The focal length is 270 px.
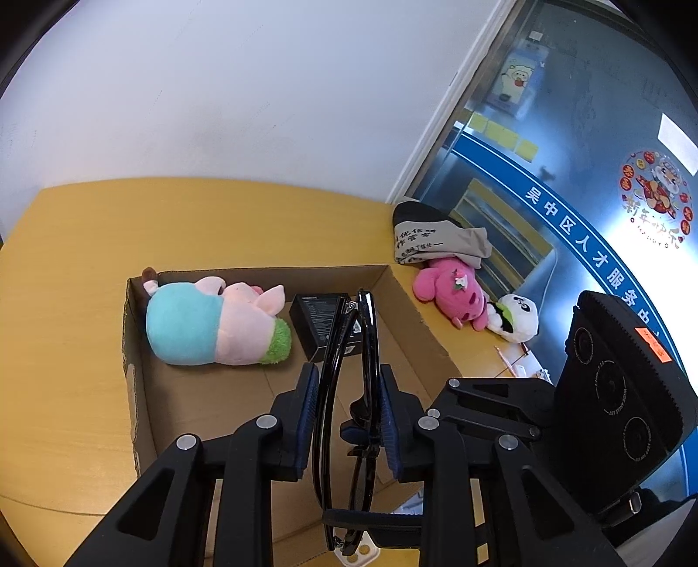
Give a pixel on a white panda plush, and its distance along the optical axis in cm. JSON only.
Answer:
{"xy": [517, 316], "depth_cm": 65.8}

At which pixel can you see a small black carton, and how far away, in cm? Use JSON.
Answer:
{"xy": [316, 325], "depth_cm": 39.1}

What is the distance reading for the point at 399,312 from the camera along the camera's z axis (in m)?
0.499

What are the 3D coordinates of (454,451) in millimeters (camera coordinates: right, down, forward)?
(32, 43, 64)

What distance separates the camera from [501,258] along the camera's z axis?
853mm

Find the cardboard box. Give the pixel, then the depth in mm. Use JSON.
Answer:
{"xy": [419, 323], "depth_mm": 460}

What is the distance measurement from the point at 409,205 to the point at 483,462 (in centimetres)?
96.3

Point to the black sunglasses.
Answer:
(371, 378)

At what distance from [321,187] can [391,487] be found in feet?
3.018

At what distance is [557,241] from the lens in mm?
660

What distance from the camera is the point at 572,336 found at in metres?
0.103

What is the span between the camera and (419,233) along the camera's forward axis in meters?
0.752

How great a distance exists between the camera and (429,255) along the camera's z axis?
711mm

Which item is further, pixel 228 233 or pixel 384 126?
pixel 384 126

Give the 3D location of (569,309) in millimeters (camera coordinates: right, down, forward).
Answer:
(742, 29, 656)

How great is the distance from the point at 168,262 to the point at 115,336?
0.181 m

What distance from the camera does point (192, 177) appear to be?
2.123 feet

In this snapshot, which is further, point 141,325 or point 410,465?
point 141,325

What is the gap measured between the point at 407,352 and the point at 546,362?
0.654 m

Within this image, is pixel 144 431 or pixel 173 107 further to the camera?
pixel 173 107

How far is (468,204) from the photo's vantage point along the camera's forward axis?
3.069 ft

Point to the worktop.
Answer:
[79, 271]

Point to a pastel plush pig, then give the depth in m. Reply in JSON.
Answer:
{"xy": [214, 323], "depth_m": 0.276}
